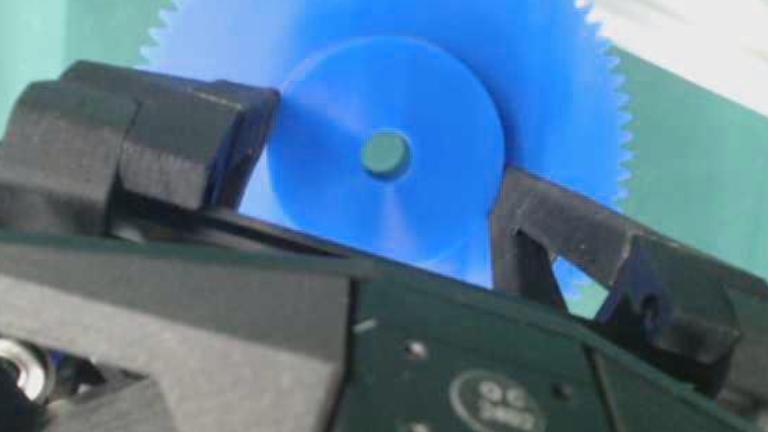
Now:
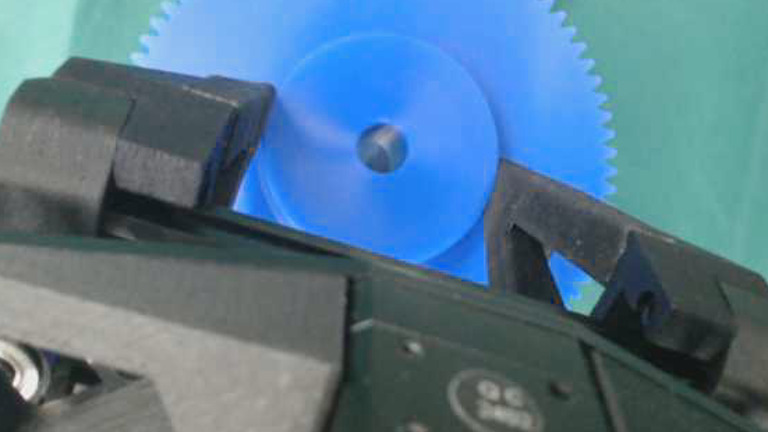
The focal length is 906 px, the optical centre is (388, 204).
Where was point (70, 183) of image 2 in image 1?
moved
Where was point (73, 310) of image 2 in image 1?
moved
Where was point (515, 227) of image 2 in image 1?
moved
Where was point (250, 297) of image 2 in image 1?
moved
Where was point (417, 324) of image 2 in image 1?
moved
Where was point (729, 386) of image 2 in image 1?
moved
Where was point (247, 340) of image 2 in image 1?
moved
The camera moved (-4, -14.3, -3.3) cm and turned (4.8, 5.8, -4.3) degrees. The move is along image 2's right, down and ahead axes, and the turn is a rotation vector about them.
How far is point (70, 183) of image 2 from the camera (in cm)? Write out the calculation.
Match in image 1: it moved, so can't triangulate
Depth ≈ 11.6 cm
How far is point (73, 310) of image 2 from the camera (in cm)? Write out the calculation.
Match in image 1: it moved, so can't triangulate
Depth ≈ 9.1 cm
